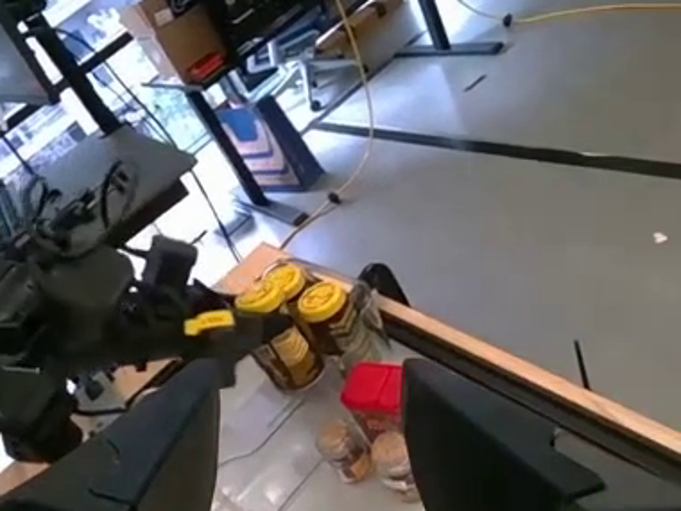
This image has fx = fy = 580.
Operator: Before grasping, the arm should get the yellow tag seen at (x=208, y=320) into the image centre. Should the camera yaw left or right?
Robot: left
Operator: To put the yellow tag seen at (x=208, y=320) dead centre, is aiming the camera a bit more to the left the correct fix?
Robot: yes
